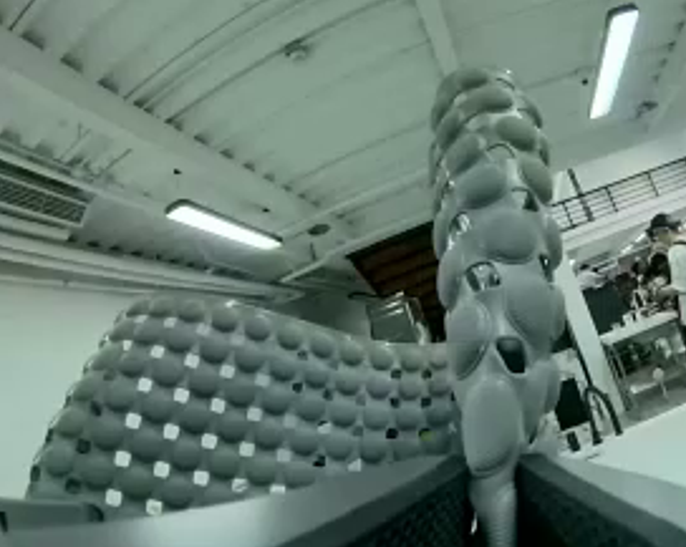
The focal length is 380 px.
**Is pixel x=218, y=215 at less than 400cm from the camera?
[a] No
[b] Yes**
[b]

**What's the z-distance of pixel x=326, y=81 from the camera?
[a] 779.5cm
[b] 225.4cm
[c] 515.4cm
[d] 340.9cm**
[b]

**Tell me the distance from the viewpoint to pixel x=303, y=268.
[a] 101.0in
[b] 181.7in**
[b]

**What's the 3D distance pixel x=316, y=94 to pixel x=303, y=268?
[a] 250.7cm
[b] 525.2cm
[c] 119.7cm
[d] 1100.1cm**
[a]

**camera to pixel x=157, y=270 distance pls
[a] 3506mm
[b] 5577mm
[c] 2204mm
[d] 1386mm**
[a]

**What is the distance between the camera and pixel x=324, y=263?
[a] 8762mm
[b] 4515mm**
[b]

